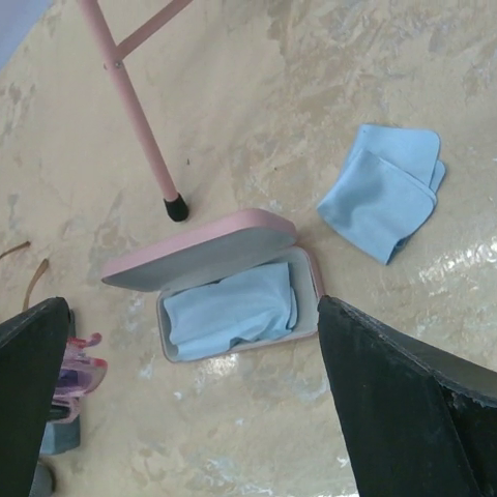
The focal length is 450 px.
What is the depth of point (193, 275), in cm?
40.2
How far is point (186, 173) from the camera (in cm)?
44.5
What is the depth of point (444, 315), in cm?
28.6
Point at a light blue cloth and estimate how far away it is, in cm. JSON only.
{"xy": [376, 207], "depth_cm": 31.5}
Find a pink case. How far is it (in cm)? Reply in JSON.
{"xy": [247, 240], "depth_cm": 32.4}
